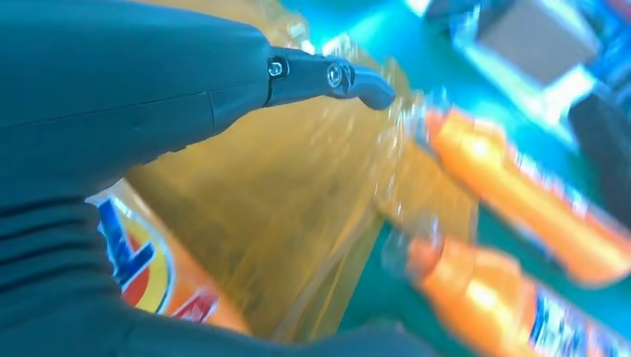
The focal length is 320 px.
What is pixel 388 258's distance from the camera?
0.987 ft

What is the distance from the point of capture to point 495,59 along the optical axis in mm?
768

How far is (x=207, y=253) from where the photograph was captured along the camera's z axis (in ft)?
0.737

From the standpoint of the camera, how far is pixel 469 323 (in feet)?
0.899

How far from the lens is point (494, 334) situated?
0.266 m

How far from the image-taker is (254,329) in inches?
8.47

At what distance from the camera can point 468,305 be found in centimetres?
27.5

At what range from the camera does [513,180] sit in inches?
15.42
